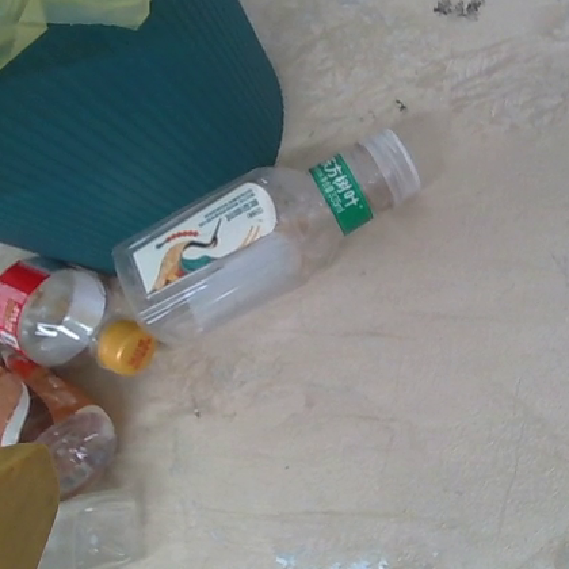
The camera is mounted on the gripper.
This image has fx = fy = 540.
> How far apart are the jaw tips and the brown bottle at pixel <8, 403> in centimetres? Answer in a sentence.
Right now, the brown bottle at pixel <8, 403> is 25.6 centimetres from the gripper tips.
> The red-labelled bottle at pixel <35, 309>: how far in front of the fingers, along the direction the hand points in centimetres? Answer in a sentence.
Only counting the approach direction, the red-labelled bottle at pixel <35, 309> is forward of the fingertip plane by 18.9 centimetres.
> Relative to my fingertips, how far to the side is the red-labelled bottle at pixel <35, 309> in centimetres? Answer in a sentence.
Measured left/right from the fingertips, the red-labelled bottle at pixel <35, 309> sits 16.2 centimetres to the left.
